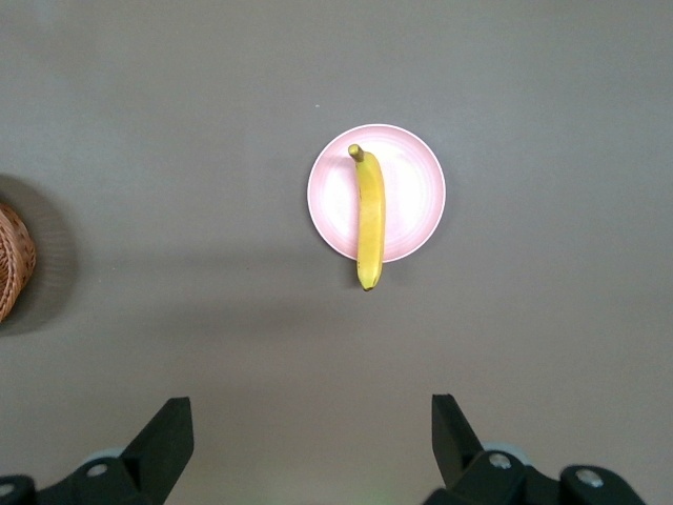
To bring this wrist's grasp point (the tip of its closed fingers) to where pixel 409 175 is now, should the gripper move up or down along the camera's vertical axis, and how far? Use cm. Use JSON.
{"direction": "up", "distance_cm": 17.4}

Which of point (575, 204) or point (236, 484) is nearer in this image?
point (575, 204)

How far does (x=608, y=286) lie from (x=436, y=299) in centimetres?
26.4

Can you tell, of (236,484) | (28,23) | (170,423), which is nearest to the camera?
(170,423)

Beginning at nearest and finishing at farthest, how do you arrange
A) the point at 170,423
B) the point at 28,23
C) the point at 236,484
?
the point at 170,423 → the point at 28,23 → the point at 236,484

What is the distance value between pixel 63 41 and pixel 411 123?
1.665 ft

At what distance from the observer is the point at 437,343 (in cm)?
63.5

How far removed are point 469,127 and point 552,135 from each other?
12.2 cm

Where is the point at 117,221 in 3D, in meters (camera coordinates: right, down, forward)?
(-0.335, -0.049, 0.610)

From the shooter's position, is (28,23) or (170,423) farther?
(28,23)

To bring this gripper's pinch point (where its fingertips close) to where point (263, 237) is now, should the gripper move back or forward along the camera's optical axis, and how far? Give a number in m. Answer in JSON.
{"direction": "forward", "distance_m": 0.448}

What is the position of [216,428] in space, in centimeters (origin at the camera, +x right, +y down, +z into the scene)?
(-20.0, 28.5, 66.0)

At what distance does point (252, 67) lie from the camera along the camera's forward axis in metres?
0.57

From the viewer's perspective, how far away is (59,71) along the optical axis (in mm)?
577

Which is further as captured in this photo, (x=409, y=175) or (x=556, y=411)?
(x=556, y=411)

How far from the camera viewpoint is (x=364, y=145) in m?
0.58

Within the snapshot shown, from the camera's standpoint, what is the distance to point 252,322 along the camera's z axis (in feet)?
2.07

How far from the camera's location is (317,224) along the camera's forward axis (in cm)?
58.8

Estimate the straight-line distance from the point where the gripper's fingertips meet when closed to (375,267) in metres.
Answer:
0.40

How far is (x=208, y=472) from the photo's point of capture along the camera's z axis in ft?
2.21

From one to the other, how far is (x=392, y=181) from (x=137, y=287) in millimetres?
421

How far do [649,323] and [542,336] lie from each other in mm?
168

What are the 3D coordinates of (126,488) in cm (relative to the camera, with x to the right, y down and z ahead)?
(-4.9, 5.4, 9.3)

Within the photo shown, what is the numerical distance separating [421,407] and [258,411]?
0.26m

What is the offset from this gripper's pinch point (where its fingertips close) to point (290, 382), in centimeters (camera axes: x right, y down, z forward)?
(-6.6, 14.4, 48.3)

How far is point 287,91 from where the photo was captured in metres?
0.58

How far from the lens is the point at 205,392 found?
65.1 cm
